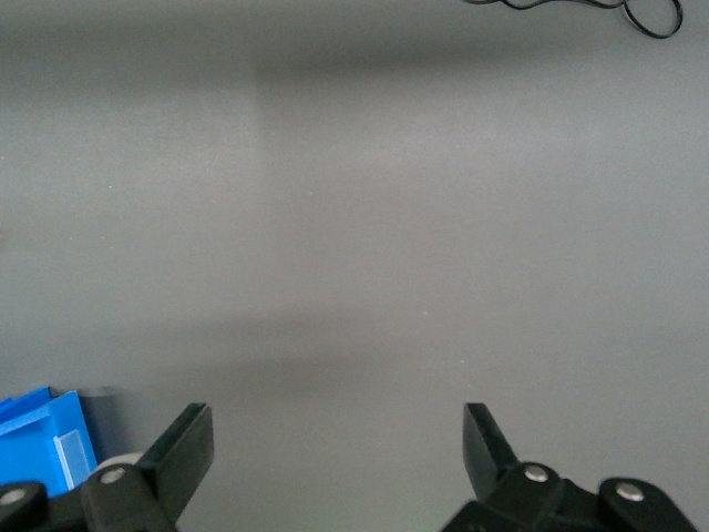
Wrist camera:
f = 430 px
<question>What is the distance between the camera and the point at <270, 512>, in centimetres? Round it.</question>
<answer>Roughly 64cm.</answer>
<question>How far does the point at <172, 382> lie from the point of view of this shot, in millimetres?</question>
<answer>614mm or so.</answer>
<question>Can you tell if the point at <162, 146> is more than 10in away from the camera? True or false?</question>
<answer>True</answer>
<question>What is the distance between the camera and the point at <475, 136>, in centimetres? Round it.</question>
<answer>I'd estimate 54cm.</answer>
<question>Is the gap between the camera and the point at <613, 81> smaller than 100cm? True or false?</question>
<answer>True</answer>
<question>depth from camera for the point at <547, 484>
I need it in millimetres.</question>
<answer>Approximately 99mm.</answer>
